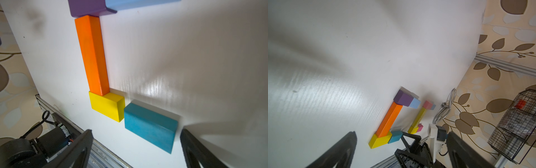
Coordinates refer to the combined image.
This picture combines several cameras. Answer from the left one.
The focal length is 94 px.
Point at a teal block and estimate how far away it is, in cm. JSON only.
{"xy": [149, 126], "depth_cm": 9.6}
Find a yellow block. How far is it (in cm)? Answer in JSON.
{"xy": [107, 106], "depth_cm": 12.8}
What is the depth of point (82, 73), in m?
0.160
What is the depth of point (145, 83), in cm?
10.2
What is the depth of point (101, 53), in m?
0.117
